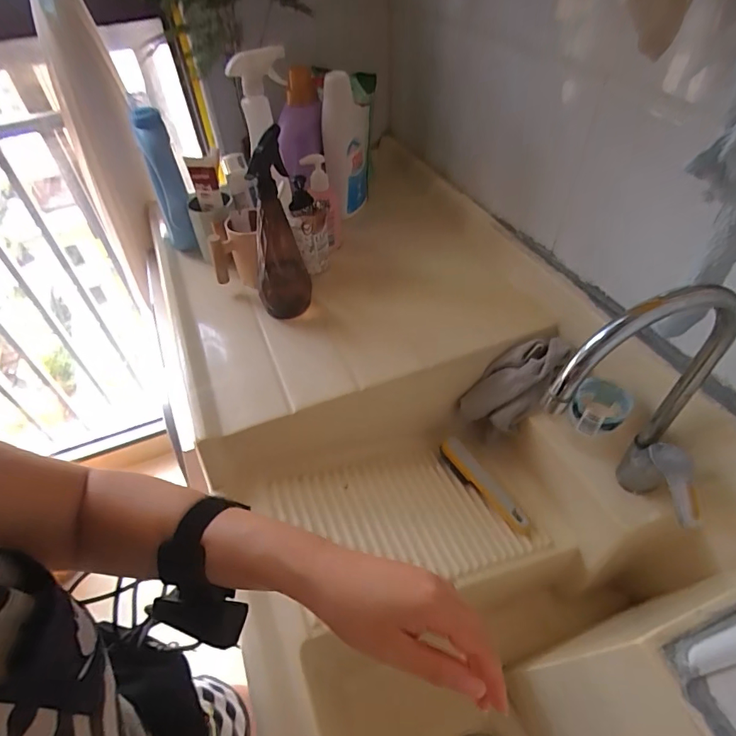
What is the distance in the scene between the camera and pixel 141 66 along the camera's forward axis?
993 millimetres

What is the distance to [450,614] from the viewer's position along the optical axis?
0.274 meters

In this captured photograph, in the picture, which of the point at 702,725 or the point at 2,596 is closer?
the point at 2,596

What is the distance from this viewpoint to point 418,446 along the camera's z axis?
0.689 m

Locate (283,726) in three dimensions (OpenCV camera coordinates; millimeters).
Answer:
(-83, 351, 428)

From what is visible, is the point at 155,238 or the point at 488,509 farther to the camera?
the point at 155,238

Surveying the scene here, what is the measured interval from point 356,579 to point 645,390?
0.484 meters

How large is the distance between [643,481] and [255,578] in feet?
1.542

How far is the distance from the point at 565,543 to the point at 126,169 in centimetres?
100.9

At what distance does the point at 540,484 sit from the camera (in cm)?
64.8

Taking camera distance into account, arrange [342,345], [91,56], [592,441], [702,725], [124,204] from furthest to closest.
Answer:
[124,204]
[91,56]
[342,345]
[592,441]
[702,725]

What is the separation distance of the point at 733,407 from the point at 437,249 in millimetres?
474

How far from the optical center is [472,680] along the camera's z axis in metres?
0.268

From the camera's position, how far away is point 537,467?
0.651 metres

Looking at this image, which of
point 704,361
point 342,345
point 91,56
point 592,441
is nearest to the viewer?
point 704,361

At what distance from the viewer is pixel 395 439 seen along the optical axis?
67.2 cm

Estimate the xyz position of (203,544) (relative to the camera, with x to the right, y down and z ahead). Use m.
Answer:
(-0.118, 0.126, 0.315)

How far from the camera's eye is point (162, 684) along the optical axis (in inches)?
15.91

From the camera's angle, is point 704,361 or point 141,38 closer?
point 704,361

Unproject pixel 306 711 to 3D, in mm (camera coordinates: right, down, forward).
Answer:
(-62, 339, 435)

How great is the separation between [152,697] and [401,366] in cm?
46.0

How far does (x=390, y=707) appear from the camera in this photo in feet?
1.982

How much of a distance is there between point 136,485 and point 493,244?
65.0 centimetres
